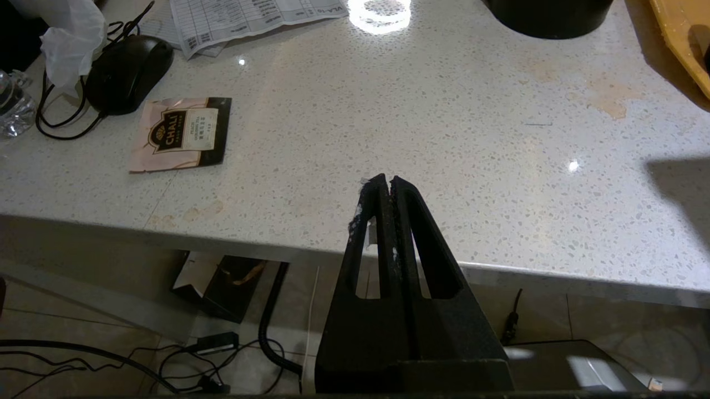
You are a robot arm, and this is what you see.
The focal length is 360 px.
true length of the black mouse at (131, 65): 4 inches
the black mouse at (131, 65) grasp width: 3 inches
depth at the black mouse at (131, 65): 16 inches
